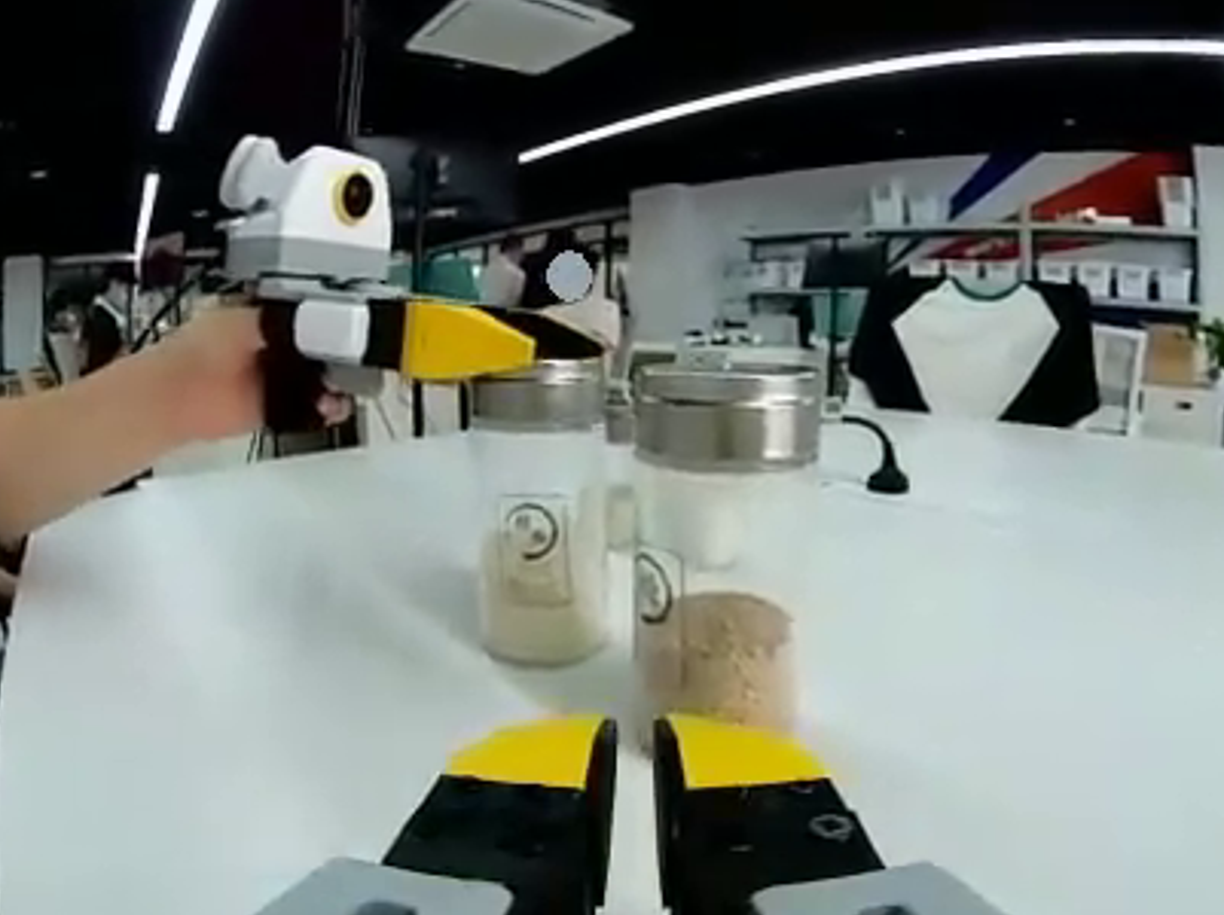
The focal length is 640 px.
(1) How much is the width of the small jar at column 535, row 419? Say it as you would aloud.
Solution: four centimetres
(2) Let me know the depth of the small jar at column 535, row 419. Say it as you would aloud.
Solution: twenty-one centimetres
